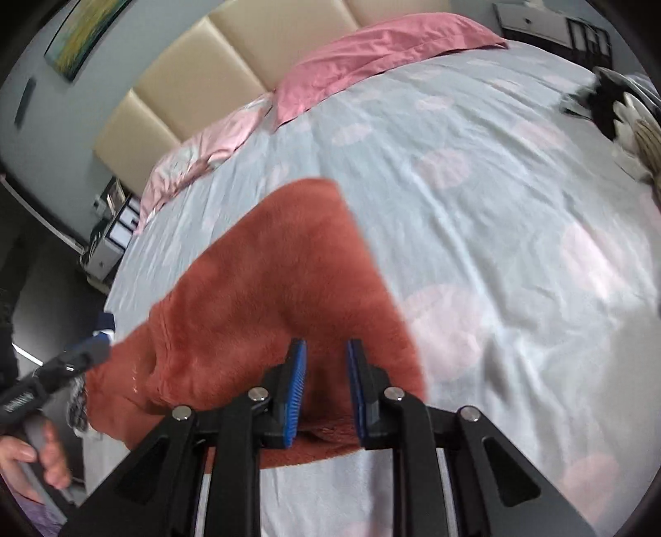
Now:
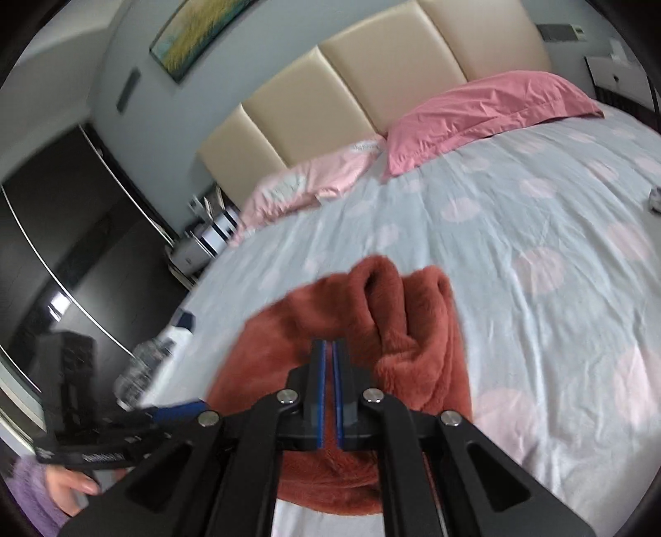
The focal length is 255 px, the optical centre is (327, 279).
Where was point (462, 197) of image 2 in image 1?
[352, 124]
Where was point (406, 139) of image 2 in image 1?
[294, 87]
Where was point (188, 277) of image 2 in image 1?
[103, 281]
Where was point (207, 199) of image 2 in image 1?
[109, 196]
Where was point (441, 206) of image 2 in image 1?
[331, 136]
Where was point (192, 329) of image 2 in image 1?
[114, 327]
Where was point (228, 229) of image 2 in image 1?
[132, 220]
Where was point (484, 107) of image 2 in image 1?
[376, 47]
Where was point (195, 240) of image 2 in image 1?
[104, 241]
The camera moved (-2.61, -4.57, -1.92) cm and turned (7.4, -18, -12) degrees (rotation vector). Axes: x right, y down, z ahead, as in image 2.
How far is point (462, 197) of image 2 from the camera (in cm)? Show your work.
In image 1: (352, 124)
Lens distortion: too large to triangulate
Depth by eye ~ 38.3 cm
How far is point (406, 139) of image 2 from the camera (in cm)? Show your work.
In image 1: (294, 87)
Lens distortion: too large to triangulate
Depth by eye ~ 61.4 cm
